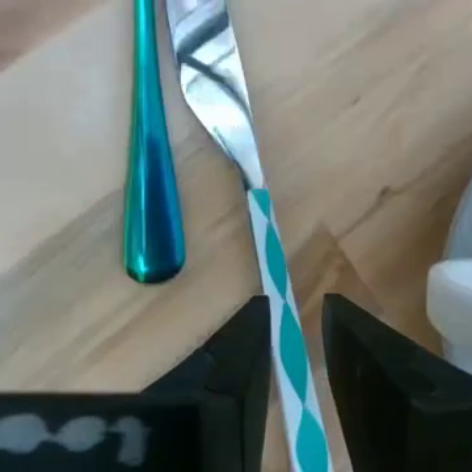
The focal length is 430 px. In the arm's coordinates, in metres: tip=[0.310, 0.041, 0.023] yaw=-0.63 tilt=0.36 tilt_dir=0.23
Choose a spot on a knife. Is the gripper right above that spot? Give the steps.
Knife: at (205, 50)
Where the gripper would land: (281, 298)
Error right in the picture ≈ -0.021 m
Error up in the picture ≈ 0.074 m
Picture right, in the arm's axes = (cos(yaw), sin(yaw)) = (cos(-0.63), sin(-0.63)) = (0.808, -0.589)
Picture up, in the arm's axes = (-sin(yaw), cos(yaw)) = (0.589, 0.808)
Move = error right · picture right + error up · picture up = -0.021 · (0.808, -0.589) + 0.074 · (0.589, 0.808) = (0.027, 0.072) m
Target = tip + move = (0.310, 0.041) + (0.027, 0.072) = (0.337, 0.113) m
Distance to move = √(0.027² + 0.072²) = 0.077 m
Lined up (within 0.02 m)? 0.077 ≥ 0.02, so no
